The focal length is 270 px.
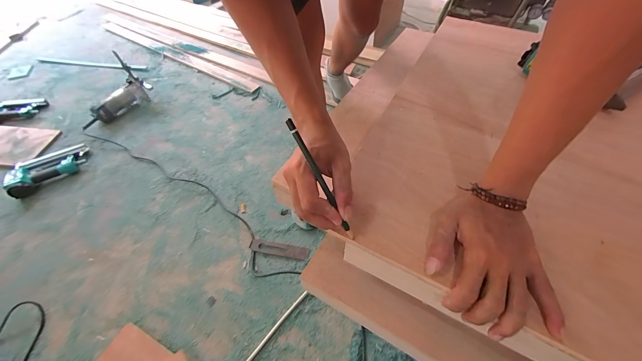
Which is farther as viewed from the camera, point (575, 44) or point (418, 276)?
point (418, 276)

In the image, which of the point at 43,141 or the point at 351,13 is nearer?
the point at 351,13

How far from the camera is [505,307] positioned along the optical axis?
10.39 inches

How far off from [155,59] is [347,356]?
5.955 feet

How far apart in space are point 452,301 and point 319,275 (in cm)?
22.2

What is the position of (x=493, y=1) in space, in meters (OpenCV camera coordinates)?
(0.818, -0.851, 1.283)

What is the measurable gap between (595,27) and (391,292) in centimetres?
38.9

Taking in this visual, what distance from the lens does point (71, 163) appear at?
1098mm

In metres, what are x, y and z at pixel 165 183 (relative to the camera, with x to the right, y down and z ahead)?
(-0.577, 0.012, 1.001)

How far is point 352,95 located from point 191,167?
2.388 ft

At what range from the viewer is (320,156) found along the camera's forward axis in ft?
1.00

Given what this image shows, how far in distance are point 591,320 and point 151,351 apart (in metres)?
0.84

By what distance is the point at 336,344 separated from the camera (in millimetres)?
656

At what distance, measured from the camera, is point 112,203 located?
968 millimetres

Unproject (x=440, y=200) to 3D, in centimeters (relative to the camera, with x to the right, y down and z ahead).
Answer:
(16.0, 2.7, 36.2)

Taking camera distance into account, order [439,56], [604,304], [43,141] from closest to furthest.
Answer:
[604,304]
[439,56]
[43,141]

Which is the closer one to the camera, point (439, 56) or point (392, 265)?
point (392, 265)

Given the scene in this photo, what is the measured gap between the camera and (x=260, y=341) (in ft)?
2.18

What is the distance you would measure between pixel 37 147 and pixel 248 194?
108.6 cm

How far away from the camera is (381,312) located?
1.366ft

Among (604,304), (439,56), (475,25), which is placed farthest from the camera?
(475,25)

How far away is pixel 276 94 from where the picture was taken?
1330 mm

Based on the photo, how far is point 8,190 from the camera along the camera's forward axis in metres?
1.02
